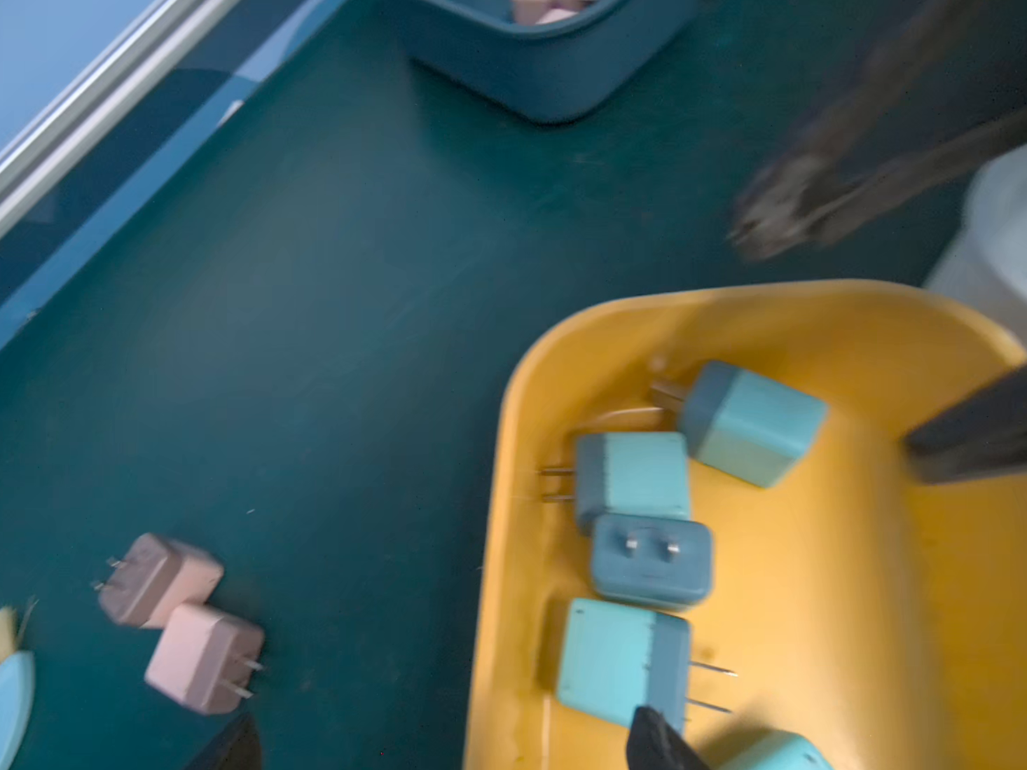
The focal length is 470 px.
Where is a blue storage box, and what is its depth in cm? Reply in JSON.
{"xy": [551, 68], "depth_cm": 28.3}
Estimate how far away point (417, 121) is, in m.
0.35
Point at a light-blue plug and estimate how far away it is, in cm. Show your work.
Location: (752, 421)
Edge pixels: (712, 466), (750, 371)
Size in pixels = sqrt((750 - 712)**2 + (466 - 371)**2) = 102 px
Physical size ~ 4.1 cm
Depth = focal length * physical size / size in pixels = 470 * 4.1 / 102 = 18.9 cm
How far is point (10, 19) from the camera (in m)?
0.36
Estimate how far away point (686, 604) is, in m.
0.16
